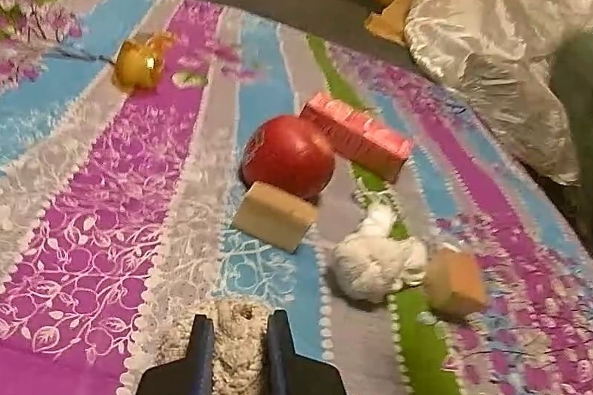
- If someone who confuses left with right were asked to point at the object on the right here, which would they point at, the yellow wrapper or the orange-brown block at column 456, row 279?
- The yellow wrapper
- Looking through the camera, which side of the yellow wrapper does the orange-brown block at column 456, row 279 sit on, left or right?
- Right
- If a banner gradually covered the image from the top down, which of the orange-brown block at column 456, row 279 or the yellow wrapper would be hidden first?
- The yellow wrapper
